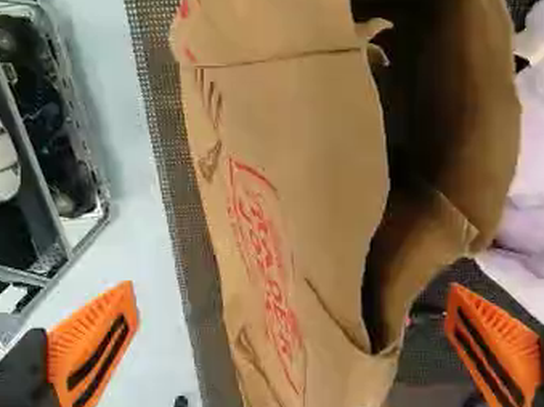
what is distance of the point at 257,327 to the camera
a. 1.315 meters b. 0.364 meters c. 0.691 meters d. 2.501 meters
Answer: b
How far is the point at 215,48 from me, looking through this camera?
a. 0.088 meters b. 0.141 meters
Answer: b
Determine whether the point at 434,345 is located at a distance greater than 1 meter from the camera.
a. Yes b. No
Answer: b
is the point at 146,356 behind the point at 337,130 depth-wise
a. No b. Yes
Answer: b
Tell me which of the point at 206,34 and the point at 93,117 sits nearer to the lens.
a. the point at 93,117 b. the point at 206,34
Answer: b
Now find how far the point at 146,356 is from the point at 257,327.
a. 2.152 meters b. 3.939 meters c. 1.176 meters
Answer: c
